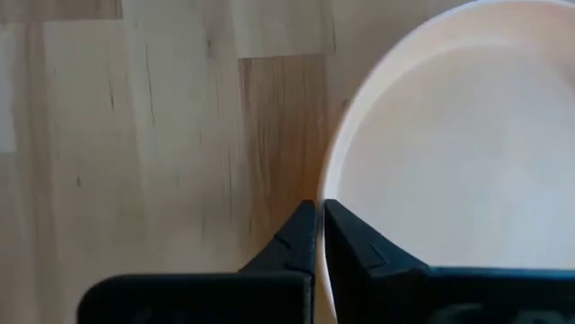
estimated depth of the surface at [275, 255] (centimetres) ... 6.5
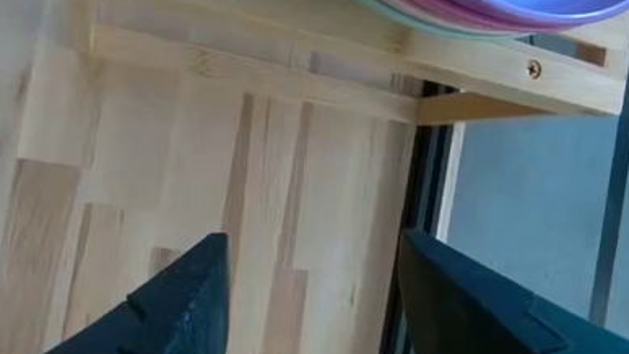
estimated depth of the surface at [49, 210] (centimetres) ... 31.4
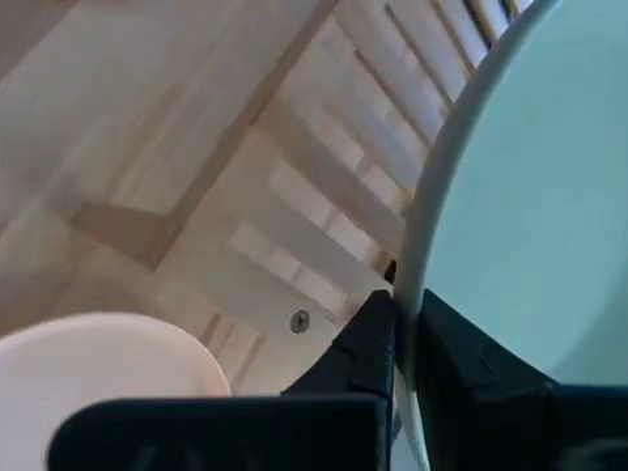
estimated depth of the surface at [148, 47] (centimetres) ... 28.1
